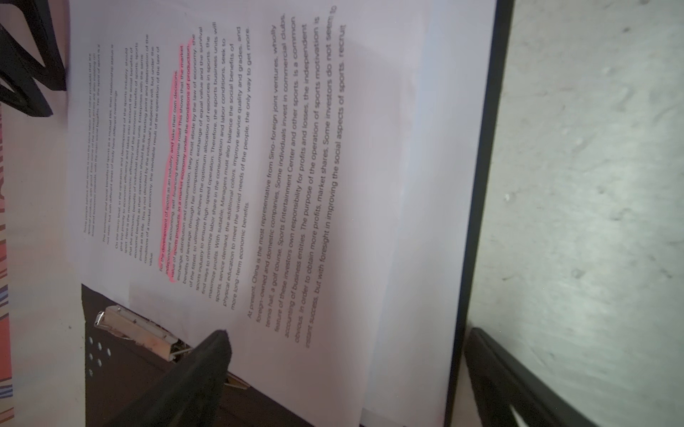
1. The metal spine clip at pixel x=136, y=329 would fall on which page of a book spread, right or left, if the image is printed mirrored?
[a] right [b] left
[a]
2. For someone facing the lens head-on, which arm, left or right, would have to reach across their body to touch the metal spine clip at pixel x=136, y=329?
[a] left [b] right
[a]
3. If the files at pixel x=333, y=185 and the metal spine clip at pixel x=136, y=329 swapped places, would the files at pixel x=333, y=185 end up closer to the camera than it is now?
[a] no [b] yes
[a]
